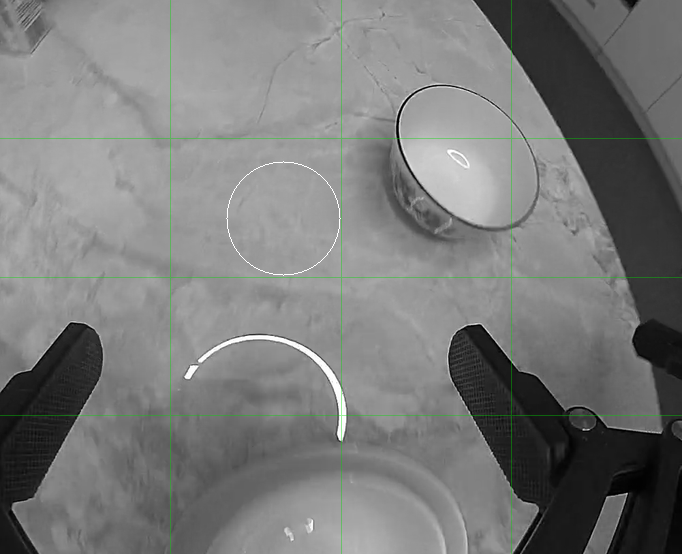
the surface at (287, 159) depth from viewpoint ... 0.301 metres
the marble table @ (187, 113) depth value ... 0.292 metres
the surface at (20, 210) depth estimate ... 0.236 metres
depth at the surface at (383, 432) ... 0.261 metres
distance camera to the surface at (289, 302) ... 0.271 metres
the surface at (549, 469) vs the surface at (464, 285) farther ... The surface at (464, 285)
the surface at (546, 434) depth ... 0.071 metres
